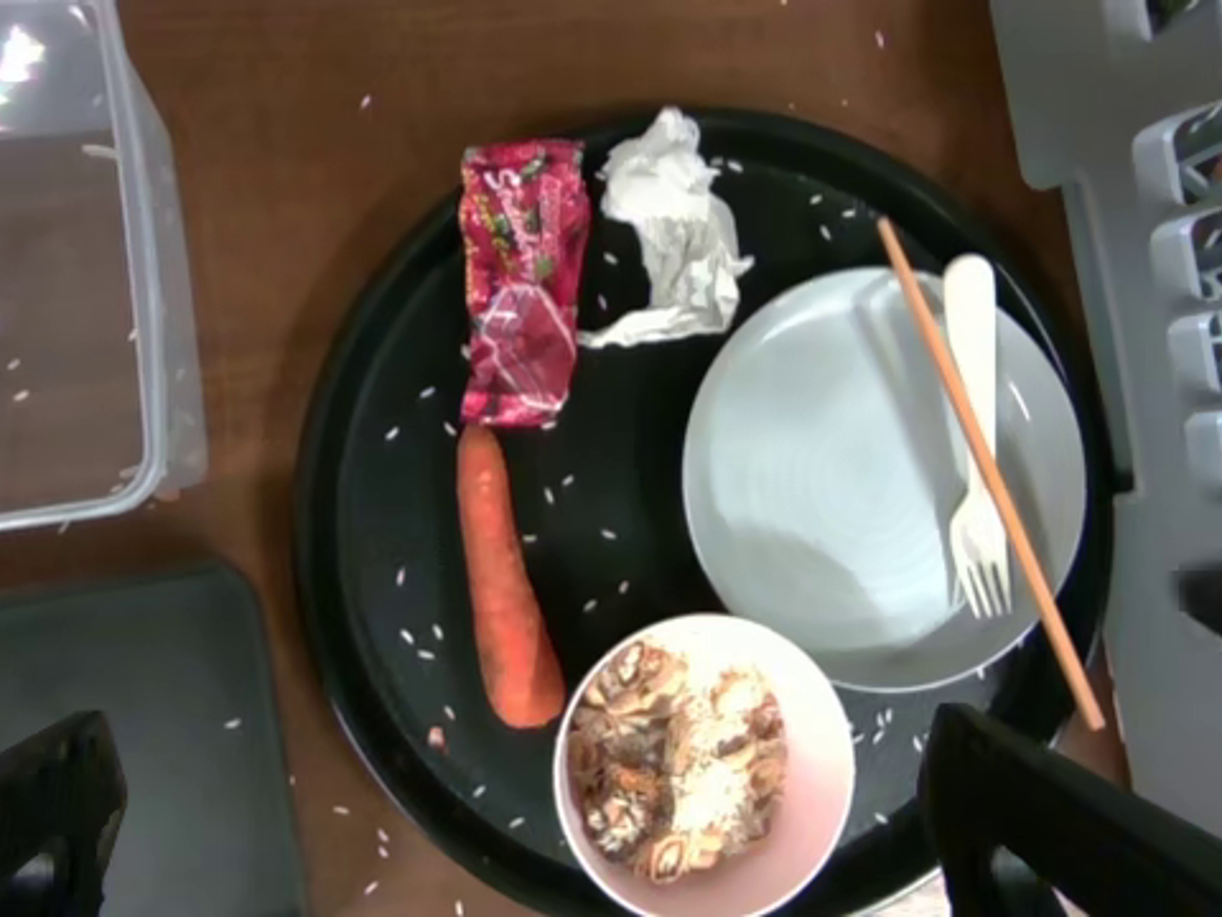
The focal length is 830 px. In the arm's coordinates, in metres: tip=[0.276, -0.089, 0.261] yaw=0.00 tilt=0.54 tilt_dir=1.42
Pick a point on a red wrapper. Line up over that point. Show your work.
Red wrapper: at (523, 284)
Spot straight below the gripper: (469, 589)
Gap right in the picture ≈ 0.021 m
Gap up in the picture ≈ 0.132 m
Picture right, in the arm's axes = (cos(yaw), sin(yaw)) = (cos(0.00), sin(0.00)) = (1.000, 0.000)
Picture up, in the arm's axes = (-sin(yaw), cos(yaw)) = (0.000, 1.000)
Move = gap right × picture right + gap up × picture up = 0.021 × (1.000, 0.000) + 0.132 × (0.000, 1.000) = (0.021, 0.132) m
Target = tip + move = (0.276, -0.089) + (0.021, 0.132) = (0.297, 0.043) m
Length of the move = √(0.021² + 0.132²) = 0.134 m
Lined up before the move (within 0.02 m)? 0.134 ≥ 0.02, so no
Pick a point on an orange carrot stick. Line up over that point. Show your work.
Orange carrot stick: at (507, 574)
Spot straight below the gripper: (469, 589)
Gap right in the picture ≈ 0.016 m
Gap up in the picture ≈ 0.007 m
Picture right, in the arm's axes = (cos(yaw), sin(yaw)) = (cos(0.00), sin(0.00)) = (1.000, 0.000)
Picture up, in the arm's axes = (-sin(yaw), cos(yaw)) = (0.000, 1.000)
Move = gap right × picture right + gap up × picture up = 0.016 × (1.000, 0.000) + 0.007 × (0.000, 1.000) = (0.016, 0.007) m
Target = tip + move = (0.276, -0.089) + (0.016, 0.007) = (0.292, -0.082) m
Length of the move = √(0.016² + 0.007²) = 0.017 m
Lined up before the move (within 0.02 m)? 0.017 < 0.02, so yes
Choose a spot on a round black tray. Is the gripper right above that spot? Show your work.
Round black tray: at (362, 513)
Spot straight below the gripper: (469, 589)
Gap right in the picture ≈ -0.046 m
Gap up in the picture ≈ 0.032 m
Picture right, in the arm's axes = (cos(yaw), sin(yaw)) = (cos(0.00), sin(0.00)) = (1.000, 0.000)
Picture up, in the arm's axes = (-sin(yaw), cos(yaw)) = (0.000, 1.000)
Move = gap right × picture right + gap up × picture up = -0.046 × (1.000, 0.000) + 0.032 × (0.000, 1.000) = (-0.046, 0.032) m
Target = tip + move = (0.276, -0.089) + (-0.046, 0.032) = (0.230, -0.057) m
Length of the move = √((-0.046)² + 0.032²) = 0.056 m
Lined up (within 0.02 m)? 0.056 ≥ 0.02, so no
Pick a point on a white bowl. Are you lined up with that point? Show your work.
White bowl: at (813, 767)
Spot straight below the gripper: (469, 589)
Gap right in the picture ≈ 0.144 m
Gap up in the picture ≈ -0.072 m
Picture right, in the arm's axes = (cos(yaw), sin(yaw)) = (cos(0.00), sin(0.00)) = (1.000, 0.000)
Picture up, in the arm's axes = (-sin(yaw), cos(yaw)) = (0.000, 1.000)
Move = gap right × picture right + gap up × picture up = 0.144 × (1.000, 0.000) + (-0.072) × (0.000, 1.000) = (0.144, -0.072) m
Target = tip + move = (0.276, -0.089) + (0.144, -0.072) = (0.420, -0.161) m
Length of the move = √(0.144² + (-0.072)²) = 0.161 m
Lined up (within 0.02 m)? 0.161 ≥ 0.02, so no
